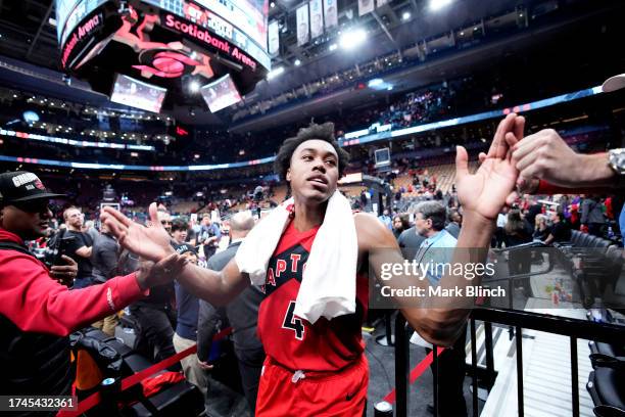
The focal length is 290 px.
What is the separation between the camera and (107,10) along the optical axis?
18.3 ft

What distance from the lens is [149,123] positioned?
35.7 m

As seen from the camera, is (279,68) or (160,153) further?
(160,153)

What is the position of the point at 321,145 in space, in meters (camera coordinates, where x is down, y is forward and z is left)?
(-0.42, 1.93, -0.06)

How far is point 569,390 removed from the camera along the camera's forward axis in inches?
114

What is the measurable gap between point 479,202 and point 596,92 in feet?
71.1

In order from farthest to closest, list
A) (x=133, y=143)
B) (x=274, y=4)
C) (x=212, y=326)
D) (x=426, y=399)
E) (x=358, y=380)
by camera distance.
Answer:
(x=133, y=143), (x=274, y=4), (x=426, y=399), (x=212, y=326), (x=358, y=380)

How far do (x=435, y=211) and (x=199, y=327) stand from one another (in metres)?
3.11

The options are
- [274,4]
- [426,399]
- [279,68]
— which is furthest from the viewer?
[279,68]

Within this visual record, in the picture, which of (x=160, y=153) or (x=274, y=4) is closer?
(x=274, y=4)

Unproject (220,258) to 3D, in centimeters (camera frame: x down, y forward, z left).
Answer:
(49, 286, 91)

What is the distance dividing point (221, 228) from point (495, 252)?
979cm

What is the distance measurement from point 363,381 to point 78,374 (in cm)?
272

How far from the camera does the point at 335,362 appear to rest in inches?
56.7

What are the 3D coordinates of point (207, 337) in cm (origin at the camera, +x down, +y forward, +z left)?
(127, 286, 103)

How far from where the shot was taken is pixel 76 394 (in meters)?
2.50

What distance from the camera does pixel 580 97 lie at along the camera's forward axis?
16391mm

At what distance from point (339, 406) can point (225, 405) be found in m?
2.96

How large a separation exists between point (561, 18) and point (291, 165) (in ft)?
67.7

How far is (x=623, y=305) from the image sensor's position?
3979 mm

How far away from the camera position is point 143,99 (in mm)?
9688

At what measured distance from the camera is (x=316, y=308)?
4.33 feet

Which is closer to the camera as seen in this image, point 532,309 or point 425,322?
point 425,322
